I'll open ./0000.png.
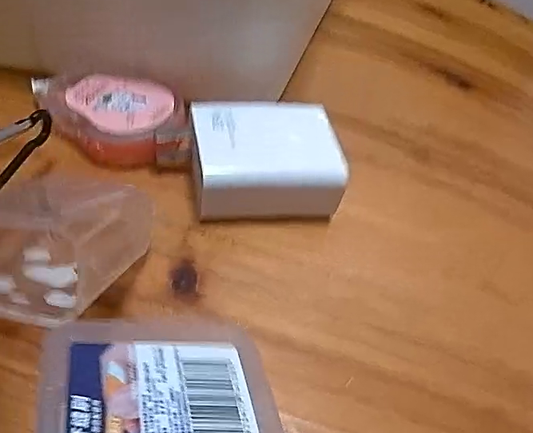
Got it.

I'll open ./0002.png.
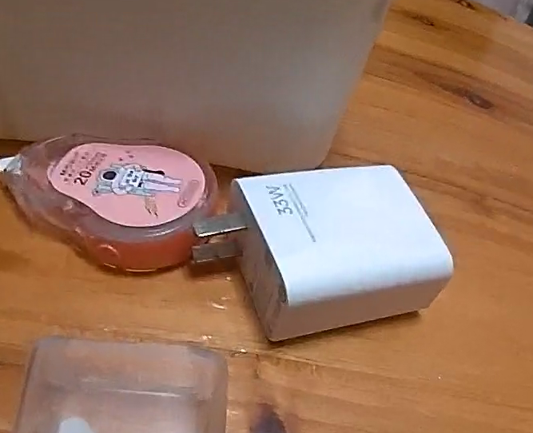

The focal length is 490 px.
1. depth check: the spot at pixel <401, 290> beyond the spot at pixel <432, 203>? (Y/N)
N.
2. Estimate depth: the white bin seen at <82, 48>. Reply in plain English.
Depth: 14.1cm.
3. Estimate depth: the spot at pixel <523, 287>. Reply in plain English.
The camera is 17.6cm from the spot at pixel <523, 287>.
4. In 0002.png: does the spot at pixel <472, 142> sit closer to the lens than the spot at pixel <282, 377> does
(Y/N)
N.
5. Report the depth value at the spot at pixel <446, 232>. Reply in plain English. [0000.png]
21.4cm, roughly.
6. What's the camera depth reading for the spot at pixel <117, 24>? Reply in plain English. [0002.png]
It's 13.5cm away.
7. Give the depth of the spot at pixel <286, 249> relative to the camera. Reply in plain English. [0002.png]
Close to 12.7cm.
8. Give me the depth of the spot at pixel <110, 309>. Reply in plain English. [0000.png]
16.2cm from the camera.
